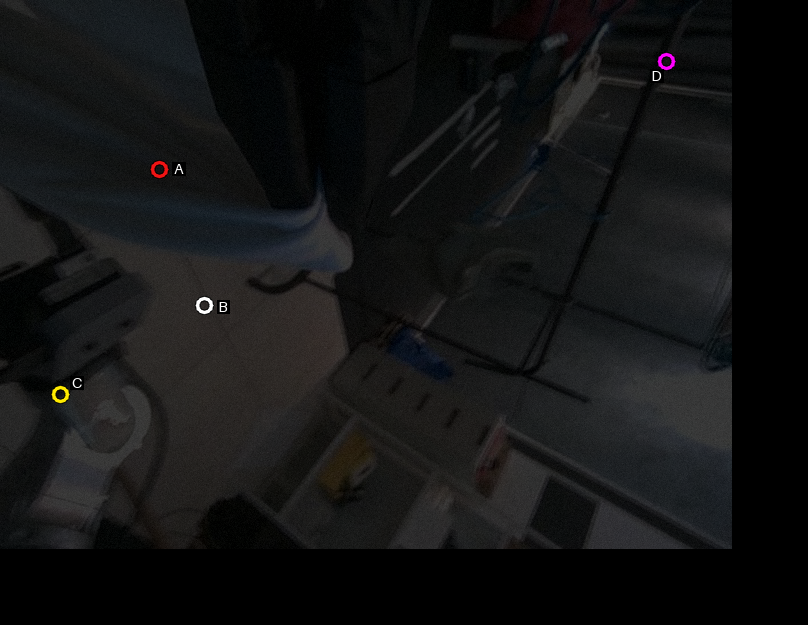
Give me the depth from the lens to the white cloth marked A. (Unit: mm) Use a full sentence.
Measured from the camera, the white cloth marked A is 112 mm away.
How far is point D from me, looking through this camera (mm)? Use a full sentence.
Looking through the camera, point D is about 663 mm away.
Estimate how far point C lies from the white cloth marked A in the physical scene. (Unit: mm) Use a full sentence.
The Euclidean distance from the white cloth marked A to point C measures 268 mm.
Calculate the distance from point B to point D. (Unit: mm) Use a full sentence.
Between point B and point D, the distance is 1152 mm.
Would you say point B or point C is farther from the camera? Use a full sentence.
As for point B and point C, the farther away is point B.
